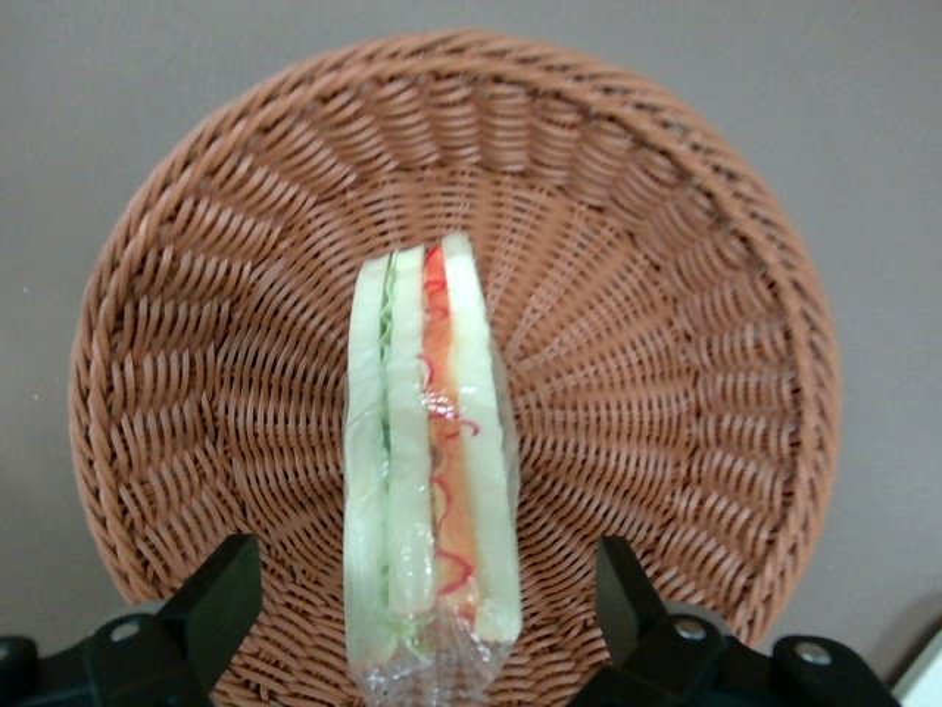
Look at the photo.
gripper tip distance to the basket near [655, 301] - 15 cm
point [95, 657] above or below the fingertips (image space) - below
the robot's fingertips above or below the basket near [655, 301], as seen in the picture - below
